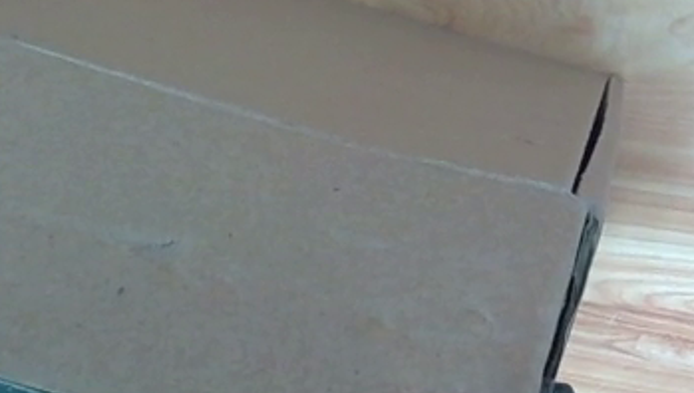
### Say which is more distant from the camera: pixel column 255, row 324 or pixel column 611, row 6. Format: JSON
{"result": "pixel column 611, row 6"}

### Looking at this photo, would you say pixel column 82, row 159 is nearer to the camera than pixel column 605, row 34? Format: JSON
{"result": true}

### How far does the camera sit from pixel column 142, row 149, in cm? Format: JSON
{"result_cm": 14.6}

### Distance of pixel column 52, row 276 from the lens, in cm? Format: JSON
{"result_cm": 12.6}

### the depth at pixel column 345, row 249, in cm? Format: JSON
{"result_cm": 13.0}

